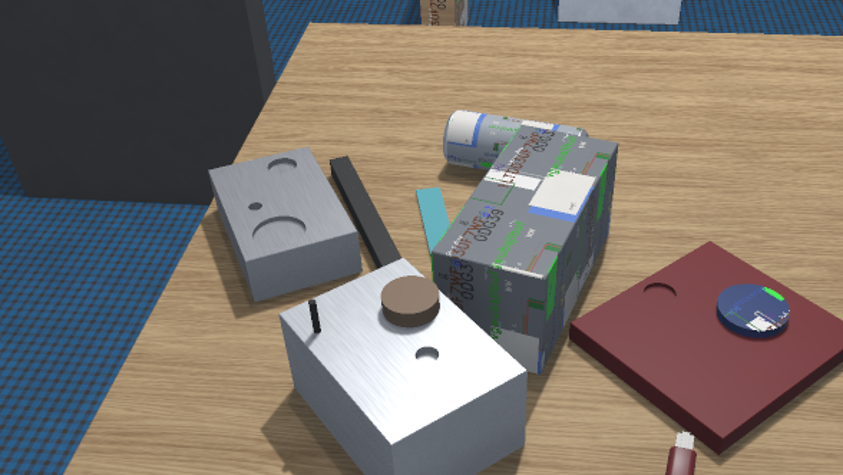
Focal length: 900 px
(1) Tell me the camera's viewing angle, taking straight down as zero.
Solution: Around 53°
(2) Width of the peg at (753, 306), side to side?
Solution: Around 0.055 m
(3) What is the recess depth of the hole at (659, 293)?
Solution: Around 0.004 m
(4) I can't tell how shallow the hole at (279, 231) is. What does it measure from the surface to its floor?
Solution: Around 0.004 m
